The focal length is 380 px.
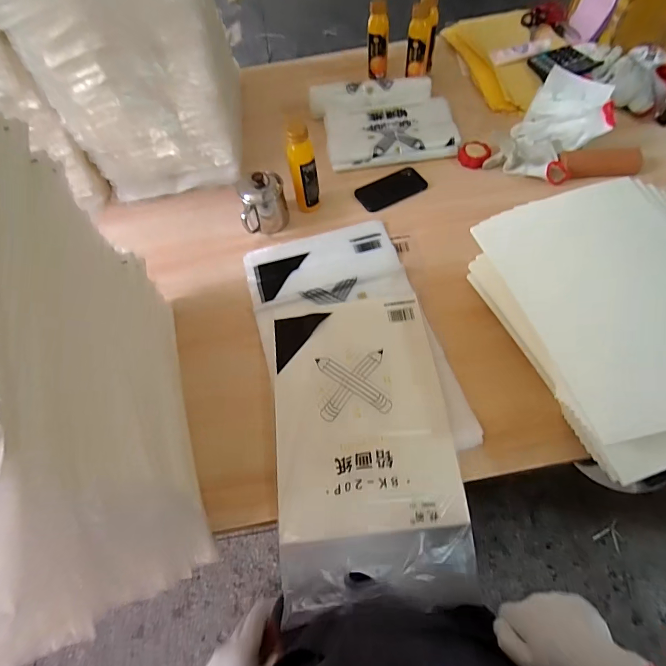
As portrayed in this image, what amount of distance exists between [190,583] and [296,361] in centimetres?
98.4

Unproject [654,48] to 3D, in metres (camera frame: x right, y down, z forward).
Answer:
(0.768, -0.681, 0.892)

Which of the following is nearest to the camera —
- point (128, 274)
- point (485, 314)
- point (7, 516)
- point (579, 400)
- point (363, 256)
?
point (7, 516)

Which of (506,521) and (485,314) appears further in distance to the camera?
(506,521)

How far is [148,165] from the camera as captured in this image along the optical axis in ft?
2.54

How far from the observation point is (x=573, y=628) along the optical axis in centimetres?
35.7

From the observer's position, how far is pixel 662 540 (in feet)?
3.81

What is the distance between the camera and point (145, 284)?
59.2 centimetres

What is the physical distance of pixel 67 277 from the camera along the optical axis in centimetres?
37.2

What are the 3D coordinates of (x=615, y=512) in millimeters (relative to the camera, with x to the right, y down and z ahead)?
(920, 584, 1233)

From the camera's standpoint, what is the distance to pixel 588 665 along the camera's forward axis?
33.0 cm

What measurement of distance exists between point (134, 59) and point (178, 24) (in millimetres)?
91

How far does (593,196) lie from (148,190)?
84.8 cm

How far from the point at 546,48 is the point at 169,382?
1.12 metres

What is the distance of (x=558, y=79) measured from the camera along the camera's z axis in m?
0.78

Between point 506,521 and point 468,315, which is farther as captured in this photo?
point 506,521

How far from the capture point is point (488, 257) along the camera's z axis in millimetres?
595

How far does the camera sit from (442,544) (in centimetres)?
49.2

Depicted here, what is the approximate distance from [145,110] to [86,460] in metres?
0.65

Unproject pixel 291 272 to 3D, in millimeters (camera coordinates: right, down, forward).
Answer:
(-79, -116, 722)

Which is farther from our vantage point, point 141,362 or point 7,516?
point 141,362

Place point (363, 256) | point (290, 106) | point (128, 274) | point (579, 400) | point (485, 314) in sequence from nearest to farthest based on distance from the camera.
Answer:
point (579, 400)
point (128, 274)
point (485, 314)
point (363, 256)
point (290, 106)

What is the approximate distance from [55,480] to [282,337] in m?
0.42
